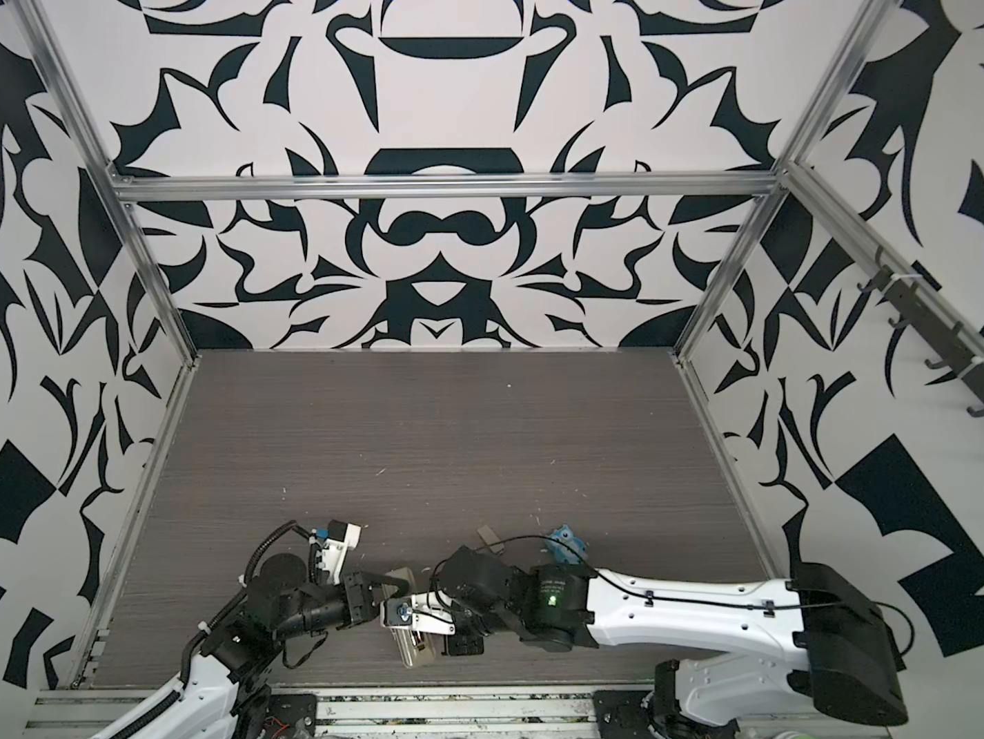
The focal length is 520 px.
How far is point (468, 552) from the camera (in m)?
0.579
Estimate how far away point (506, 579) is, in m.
0.572
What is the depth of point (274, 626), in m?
0.630
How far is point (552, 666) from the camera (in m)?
0.808
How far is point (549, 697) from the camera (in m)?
0.788
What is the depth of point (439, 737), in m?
0.743
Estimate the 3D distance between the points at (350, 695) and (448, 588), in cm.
34.9
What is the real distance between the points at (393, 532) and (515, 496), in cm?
24.0
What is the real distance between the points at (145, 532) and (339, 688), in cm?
45.3
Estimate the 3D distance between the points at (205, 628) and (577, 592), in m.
0.450
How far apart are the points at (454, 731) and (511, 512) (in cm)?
36.8
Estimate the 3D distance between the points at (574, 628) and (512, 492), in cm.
47.7
